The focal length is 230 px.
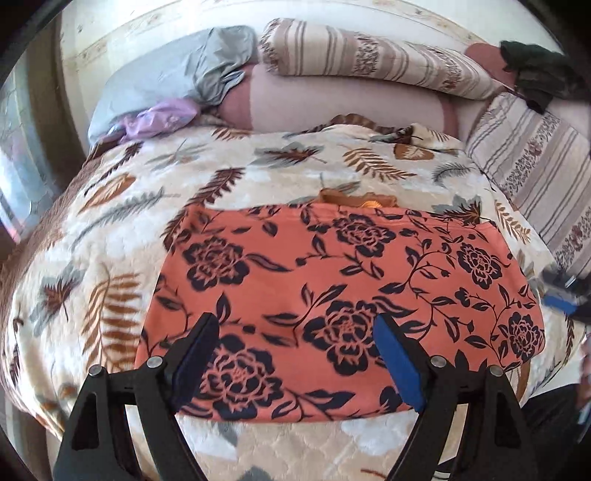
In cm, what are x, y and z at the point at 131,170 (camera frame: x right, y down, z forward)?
(-38.8, -19.7, 41.0)

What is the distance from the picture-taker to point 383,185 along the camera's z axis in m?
0.373

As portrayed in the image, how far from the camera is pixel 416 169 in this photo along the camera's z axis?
432mm

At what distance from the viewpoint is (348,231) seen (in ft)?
0.856

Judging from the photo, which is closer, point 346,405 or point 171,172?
point 346,405

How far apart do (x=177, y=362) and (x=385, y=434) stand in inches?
6.79

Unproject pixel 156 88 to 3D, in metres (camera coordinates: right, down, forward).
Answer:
(-0.422, -0.503, 0.455)

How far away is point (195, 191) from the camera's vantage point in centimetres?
34.5

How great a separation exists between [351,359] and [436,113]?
77.1 cm

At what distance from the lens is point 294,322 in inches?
7.25

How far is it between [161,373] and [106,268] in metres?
0.269

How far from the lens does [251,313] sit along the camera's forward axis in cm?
18.8

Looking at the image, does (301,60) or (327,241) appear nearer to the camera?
(327,241)

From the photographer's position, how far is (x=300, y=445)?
12.9 centimetres

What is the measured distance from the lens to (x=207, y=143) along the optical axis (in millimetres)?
488

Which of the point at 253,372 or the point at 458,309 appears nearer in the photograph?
the point at 253,372

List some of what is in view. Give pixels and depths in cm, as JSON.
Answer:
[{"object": "cream blanket", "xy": [110, 229], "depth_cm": 28.2}]

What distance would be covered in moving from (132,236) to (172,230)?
0.228 ft
